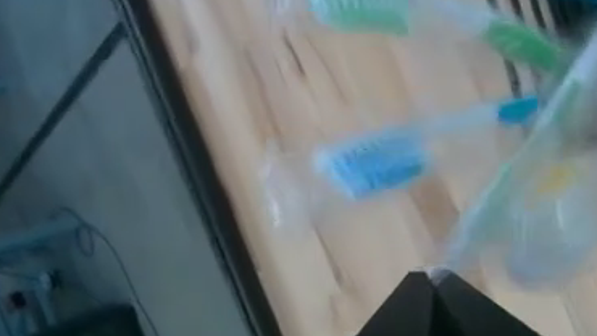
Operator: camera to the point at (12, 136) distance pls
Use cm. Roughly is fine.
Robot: 342 cm
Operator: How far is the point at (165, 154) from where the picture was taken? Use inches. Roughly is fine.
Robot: 87 in
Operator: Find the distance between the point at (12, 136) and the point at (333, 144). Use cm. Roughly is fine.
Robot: 348 cm
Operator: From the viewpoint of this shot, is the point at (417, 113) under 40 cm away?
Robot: yes
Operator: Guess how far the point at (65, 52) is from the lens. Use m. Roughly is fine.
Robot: 2.66 m
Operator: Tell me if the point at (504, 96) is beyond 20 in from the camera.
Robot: no
